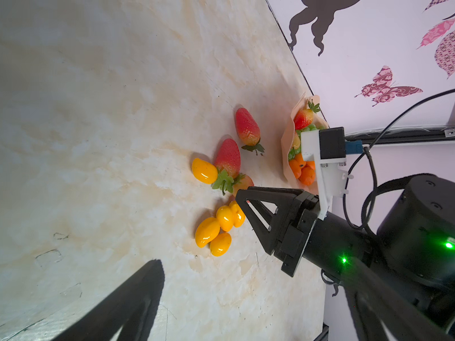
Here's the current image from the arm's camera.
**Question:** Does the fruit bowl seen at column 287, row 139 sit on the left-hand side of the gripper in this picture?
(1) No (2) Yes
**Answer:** 1

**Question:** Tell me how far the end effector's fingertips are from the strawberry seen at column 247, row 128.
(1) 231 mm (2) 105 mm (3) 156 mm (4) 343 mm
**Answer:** 1

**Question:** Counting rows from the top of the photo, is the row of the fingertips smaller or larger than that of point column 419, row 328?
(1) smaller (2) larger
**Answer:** 1

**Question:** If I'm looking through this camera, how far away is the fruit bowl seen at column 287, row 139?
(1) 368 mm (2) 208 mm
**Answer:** 1

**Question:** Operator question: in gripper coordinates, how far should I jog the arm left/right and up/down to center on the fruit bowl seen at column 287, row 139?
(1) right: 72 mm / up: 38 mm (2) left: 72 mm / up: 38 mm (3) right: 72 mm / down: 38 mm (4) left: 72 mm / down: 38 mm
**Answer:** 3

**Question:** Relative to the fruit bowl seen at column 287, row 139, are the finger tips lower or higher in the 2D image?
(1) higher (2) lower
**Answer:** 2

